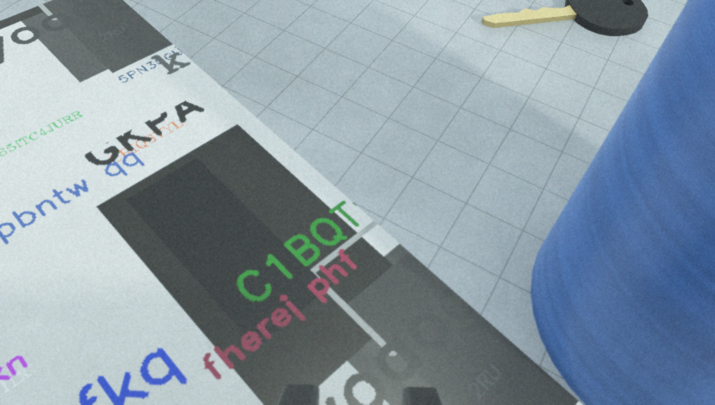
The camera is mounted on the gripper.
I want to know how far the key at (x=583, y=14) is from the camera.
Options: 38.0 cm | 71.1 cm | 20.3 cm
20.3 cm
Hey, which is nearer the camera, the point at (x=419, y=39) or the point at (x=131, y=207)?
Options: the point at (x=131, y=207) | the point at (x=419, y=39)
the point at (x=131, y=207)
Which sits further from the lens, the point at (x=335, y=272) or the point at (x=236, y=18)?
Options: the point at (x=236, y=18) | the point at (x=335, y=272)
the point at (x=236, y=18)
